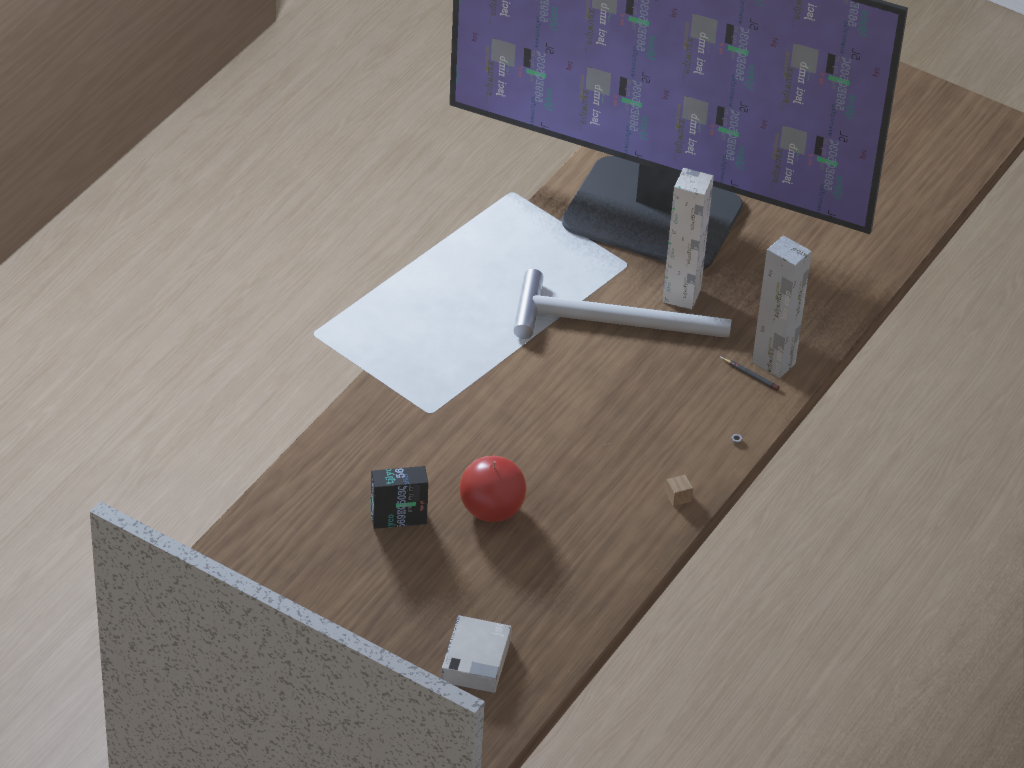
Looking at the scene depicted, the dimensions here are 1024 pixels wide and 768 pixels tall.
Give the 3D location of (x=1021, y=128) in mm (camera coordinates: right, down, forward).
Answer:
(734, -368, 4664)

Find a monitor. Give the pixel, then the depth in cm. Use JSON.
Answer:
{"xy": [692, 102], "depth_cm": 432.7}

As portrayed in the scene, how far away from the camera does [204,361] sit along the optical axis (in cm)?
533.0

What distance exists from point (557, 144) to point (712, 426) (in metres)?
1.62

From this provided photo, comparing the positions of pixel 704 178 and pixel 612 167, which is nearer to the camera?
pixel 704 178

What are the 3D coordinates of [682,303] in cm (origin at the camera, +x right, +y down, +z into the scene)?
(23.0, -10.8, 436.3)

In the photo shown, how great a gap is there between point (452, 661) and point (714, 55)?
3.012 feet

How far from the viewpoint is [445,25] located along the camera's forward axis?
5977 millimetres

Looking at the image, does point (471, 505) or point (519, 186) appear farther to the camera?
point (519, 186)

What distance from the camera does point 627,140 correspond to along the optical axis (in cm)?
441.9

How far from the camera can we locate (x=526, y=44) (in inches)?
172.33

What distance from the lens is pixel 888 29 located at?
13.503 ft

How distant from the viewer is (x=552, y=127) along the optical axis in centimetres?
445.8

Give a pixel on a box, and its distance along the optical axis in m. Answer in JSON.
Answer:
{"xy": [476, 654], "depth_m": 3.887}

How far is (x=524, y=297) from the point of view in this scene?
433.3cm

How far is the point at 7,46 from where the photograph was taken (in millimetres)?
5206

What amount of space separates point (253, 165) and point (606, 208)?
4.375 ft

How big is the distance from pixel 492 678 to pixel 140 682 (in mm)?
437

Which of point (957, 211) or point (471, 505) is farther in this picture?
point (957, 211)
